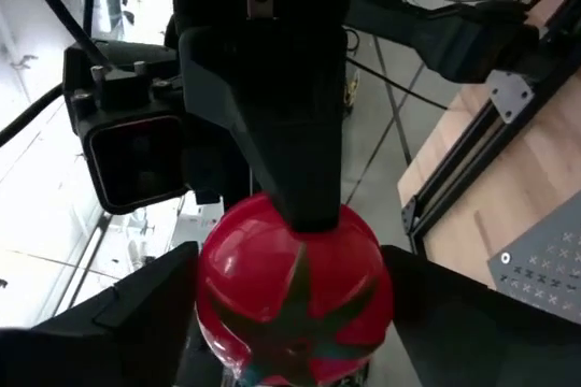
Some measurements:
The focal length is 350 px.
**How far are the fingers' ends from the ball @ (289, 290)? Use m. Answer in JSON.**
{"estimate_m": 0.029}

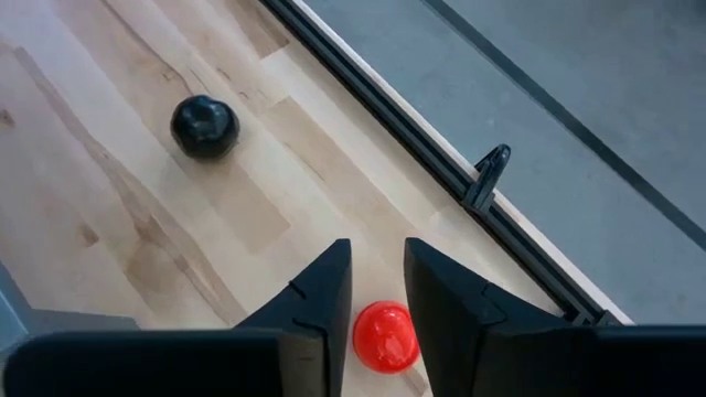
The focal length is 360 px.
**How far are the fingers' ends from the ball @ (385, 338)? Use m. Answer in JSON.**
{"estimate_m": 0.184}

